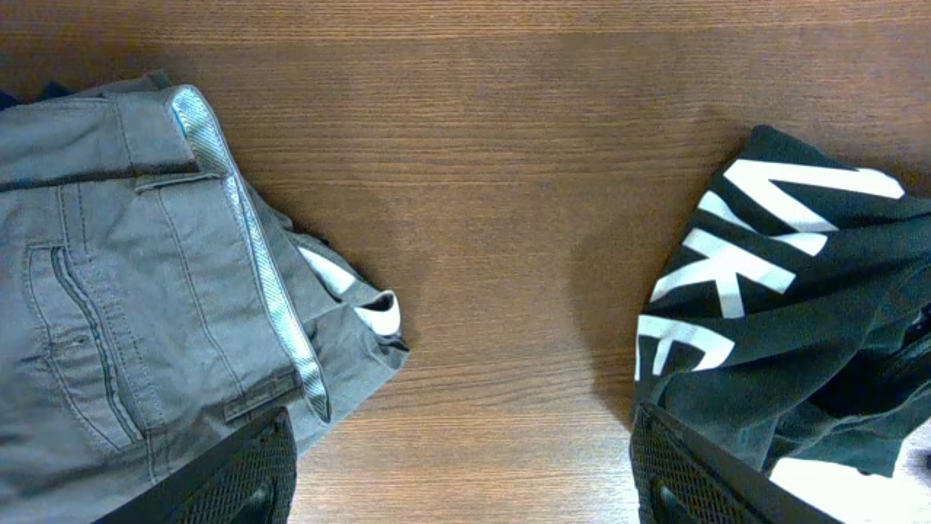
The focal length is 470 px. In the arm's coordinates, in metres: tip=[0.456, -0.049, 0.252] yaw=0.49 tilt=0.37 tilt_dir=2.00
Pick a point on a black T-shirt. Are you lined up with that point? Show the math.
Black T-shirt: pixel (783, 325)
Spot straight below the gripper: (458, 278)
Error right in the picture ≈ 0.203 m
Error up in the picture ≈ -0.020 m
Picture right, in the arm's axes = (cos(yaw), sin(yaw)) = (cos(0.49), sin(0.49)) = (0.882, 0.471)
Picture up, in the arm's axes = (-sin(yaw), cos(yaw)) = (-0.471, 0.882)
Move = error right · picture right + error up · picture up = 0.203 · (0.882, 0.471) + (-0.020) · (-0.471, 0.882) = (0.188, 0.078) m
Goal = tip + move = (0.456, -0.049) + (0.188, 0.078) = (0.644, 0.029) m
Distance to move = √(0.188² + 0.078²) = 0.204 m
Lined up (within 0.02 m)? 0.204 ≥ 0.02, so no
